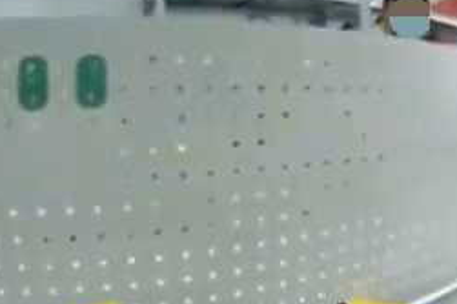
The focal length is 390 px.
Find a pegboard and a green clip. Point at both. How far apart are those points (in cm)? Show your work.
Pegboard: pixel (219, 177), depth ≈ 35.6 cm
Green clip: pixel (90, 68), depth ≈ 31.1 cm
Gap in the image plane ≈ 14.5 cm
Depth gap = 35.6 - 31.1 = 4.5 cm
Distance = √(gap in the image plane² + depth gap²) = √(14.5² + 4.5²) = 15.2 cm
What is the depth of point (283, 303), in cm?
38.8
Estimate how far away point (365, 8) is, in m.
2.623
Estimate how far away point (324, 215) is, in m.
0.399
